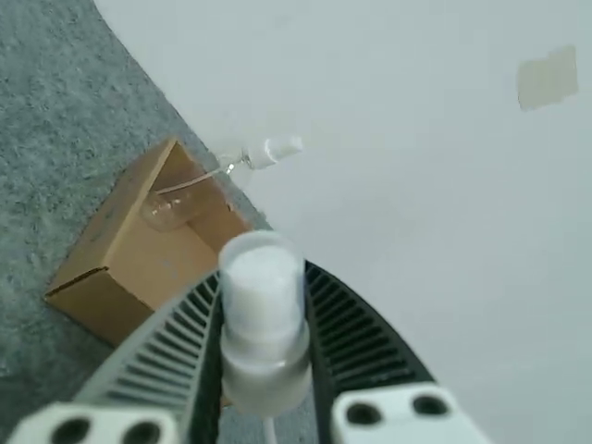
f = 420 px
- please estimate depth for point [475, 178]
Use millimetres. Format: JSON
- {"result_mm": 539}
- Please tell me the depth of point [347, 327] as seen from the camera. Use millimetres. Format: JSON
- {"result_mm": 99}
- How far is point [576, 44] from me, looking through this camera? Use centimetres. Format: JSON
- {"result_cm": 44.3}
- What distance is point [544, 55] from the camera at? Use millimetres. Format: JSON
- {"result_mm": 450}
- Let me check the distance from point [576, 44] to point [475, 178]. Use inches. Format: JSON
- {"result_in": 7.0}
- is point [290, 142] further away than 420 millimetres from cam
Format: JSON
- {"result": false}
